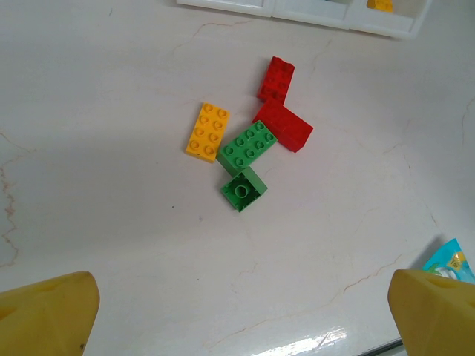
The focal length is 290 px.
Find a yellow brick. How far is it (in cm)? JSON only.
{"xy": [207, 131], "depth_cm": 31.3}
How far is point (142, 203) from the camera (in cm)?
28.2
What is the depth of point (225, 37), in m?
0.370
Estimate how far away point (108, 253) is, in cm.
26.1
